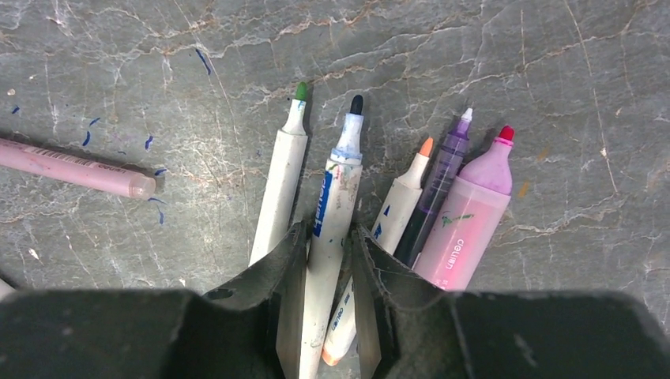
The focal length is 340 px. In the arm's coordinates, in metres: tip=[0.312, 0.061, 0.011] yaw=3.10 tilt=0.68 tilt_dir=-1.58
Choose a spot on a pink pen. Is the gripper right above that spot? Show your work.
Pink pen: at (38, 161)
Spot straight below the gripper: (329, 228)
Error right in the picture ≈ -0.120 m
Error up in the picture ≈ 0.031 m
Picture right, in the arm's axes = (cos(yaw), sin(yaw)) = (cos(3.10), sin(3.10)) = (-0.999, 0.042)
Picture up, in the arm's axes = (-sin(yaw), cos(yaw)) = (-0.042, -0.999)
Move = error right × picture right + error up × picture up = -0.120 × (-0.999, 0.042) + 0.031 × (-0.042, -0.999) = (0.119, -0.036) m
Goal = tip + move = (0.312, 0.061) + (0.119, -0.036) = (0.431, 0.025) m
Distance to move = √(0.119² + (-0.036)²) = 0.124 m
Lined up (within 0.02 m)? 0.124 ≥ 0.02, so no
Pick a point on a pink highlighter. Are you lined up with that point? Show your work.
Pink highlighter: at (478, 199)
Spot straight below the gripper: (329, 228)
Error right in the picture ≈ 0.058 m
Error up in the picture ≈ 0.016 m
Picture right, in the arm's axes = (cos(yaw), sin(yaw)) = (cos(3.10), sin(3.10)) = (-0.999, 0.042)
Picture up, in the arm's axes = (-sin(yaw), cos(yaw)) = (-0.042, -0.999)
Move = error right × picture right + error up × picture up = 0.058 × (-0.999, 0.042) + 0.016 × (-0.042, -0.999) = (-0.059, -0.014) m
Goal = tip + move = (0.312, 0.061) + (-0.059, -0.014) = (0.253, 0.047) m
Distance to move = √((-0.059)² + (-0.014)²) = 0.061 m
Lined up (within 0.02 m)? 0.061 ≥ 0.02, so no
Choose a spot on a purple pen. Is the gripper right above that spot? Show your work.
Purple pen: at (457, 141)
Spot straight below the gripper: (329, 228)
Error right in the picture ≈ 0.051 m
Error up in the picture ≈ 0.038 m
Picture right, in the arm's axes = (cos(yaw), sin(yaw)) = (cos(3.10), sin(3.10)) = (-0.999, 0.042)
Picture up, in the arm's axes = (-sin(yaw), cos(yaw)) = (-0.042, -0.999)
Move = error right × picture right + error up × picture up = 0.051 × (-0.999, 0.042) + 0.038 × (-0.042, -0.999) = (-0.053, -0.036) m
Goal = tip + move = (0.312, 0.061) + (-0.053, -0.036) = (0.259, 0.025) m
Distance to move = √((-0.053)² + (-0.036)²) = 0.064 m
Lined up (within 0.02 m)? 0.064 ≥ 0.02, so no
